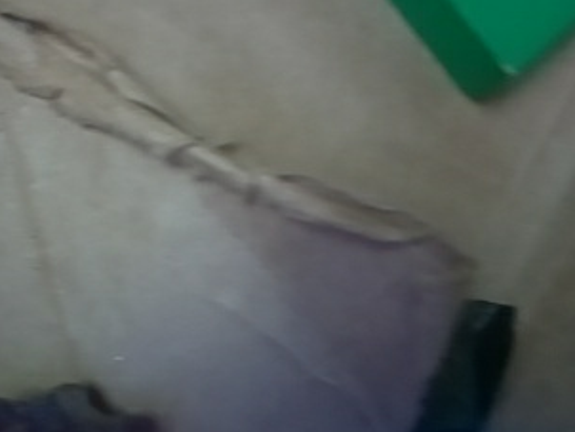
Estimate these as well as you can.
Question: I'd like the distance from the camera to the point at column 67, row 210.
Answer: 4.3 in

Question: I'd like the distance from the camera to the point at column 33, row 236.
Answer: 4.3 in

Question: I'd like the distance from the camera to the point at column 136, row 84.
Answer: 4.3 in

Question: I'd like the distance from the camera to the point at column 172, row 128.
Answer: 4.3 in

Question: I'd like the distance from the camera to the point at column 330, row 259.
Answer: 4.3 in

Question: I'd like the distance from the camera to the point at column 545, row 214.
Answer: 4.4 in

